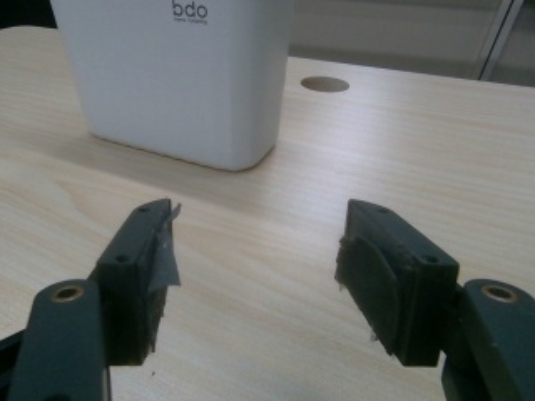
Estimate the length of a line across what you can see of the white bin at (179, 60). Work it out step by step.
Real span ≈ 14.0 cm
Edges: (77, 85), (281, 85)
Apparent span = 281 - 77 = 204 px
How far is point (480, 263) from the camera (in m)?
0.174
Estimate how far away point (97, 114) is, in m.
0.262
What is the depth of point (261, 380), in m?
0.130
